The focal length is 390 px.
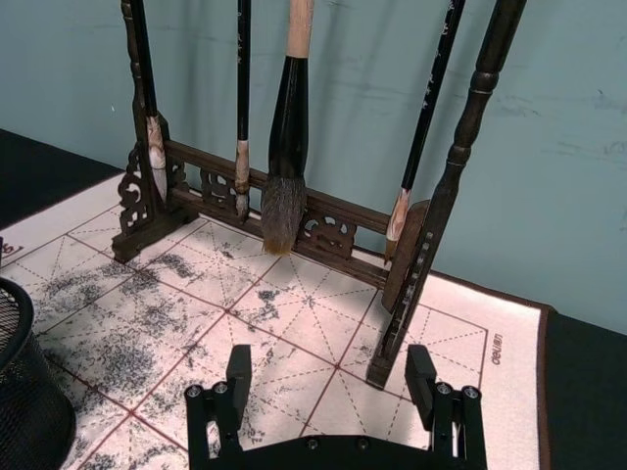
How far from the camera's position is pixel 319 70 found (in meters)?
0.350

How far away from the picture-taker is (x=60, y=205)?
0.423m

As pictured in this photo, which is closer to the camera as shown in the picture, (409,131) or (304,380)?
(304,380)

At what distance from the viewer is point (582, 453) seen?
249mm

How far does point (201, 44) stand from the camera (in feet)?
1.262

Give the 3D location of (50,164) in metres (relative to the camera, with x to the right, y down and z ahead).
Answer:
(-0.340, -0.091, 0.498)

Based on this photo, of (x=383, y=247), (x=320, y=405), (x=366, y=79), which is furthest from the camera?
(x=383, y=247)

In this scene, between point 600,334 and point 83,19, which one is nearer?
point 600,334

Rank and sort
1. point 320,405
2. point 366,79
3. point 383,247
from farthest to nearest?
point 383,247 > point 366,79 > point 320,405

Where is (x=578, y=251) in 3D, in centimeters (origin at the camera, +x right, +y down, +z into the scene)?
(23.3, 1.4, 33.4)

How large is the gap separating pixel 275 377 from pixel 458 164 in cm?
18.9

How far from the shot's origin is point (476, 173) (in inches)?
13.28

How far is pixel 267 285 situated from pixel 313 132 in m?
0.156

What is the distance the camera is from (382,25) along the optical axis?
12.31 inches

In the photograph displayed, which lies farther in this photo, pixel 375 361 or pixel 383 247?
pixel 383 247

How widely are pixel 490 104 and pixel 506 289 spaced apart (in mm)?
178

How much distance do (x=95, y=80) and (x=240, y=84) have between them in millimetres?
315

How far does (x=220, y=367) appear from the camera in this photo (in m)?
0.278

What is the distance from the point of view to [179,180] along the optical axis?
0.373 metres

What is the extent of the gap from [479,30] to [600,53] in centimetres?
8.2

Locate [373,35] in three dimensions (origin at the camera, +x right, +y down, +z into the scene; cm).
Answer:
(5.2, -16.6, 31.9)

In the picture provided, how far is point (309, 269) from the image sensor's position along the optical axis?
0.377 metres

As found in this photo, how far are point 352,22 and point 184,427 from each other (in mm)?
330
